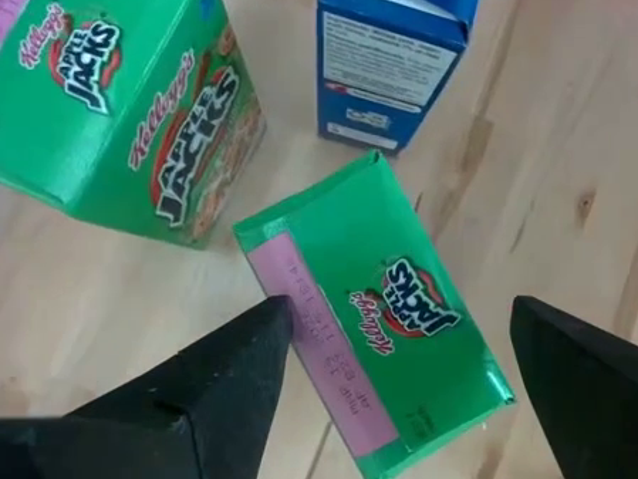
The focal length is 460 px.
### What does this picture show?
A dark two-fingered gripper is positioned over small cereal boxes, two of them green Apple Jacks boxes and one of them blue.

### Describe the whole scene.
Two green Kellogg's Apple Jacks boxes and a blue box sit on a pale wood surface with visible grain and knots. One green box, with a pink strip along its side, lies between the two dark fingers of a gripper. The other green box is at the upper left, and the blue box is cut off by the top edge.

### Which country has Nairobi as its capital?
Kenya

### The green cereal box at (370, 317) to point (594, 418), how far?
5.0 cm

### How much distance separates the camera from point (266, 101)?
23.7 cm

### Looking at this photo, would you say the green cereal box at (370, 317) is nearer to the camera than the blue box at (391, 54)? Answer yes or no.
yes

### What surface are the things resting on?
They are on a light wooden surface.

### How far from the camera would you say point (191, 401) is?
6.3 cm

